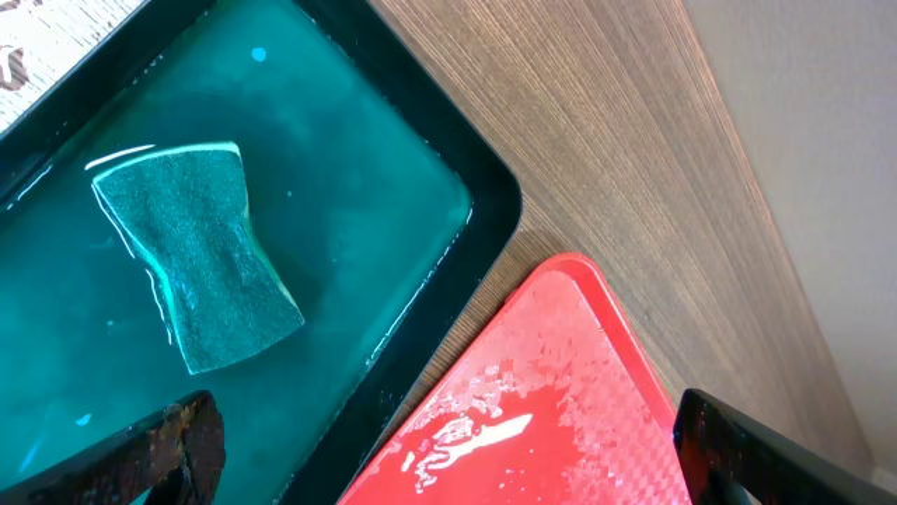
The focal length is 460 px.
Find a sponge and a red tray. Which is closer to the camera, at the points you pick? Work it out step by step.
Sponge: at (173, 198), depth: about 17.7 cm
Red tray: at (540, 427), depth: about 34.1 cm
Depths: 17.7 < 34.1
Closer: sponge
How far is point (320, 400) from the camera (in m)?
0.246
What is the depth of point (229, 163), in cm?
18.5
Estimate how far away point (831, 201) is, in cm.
45.1
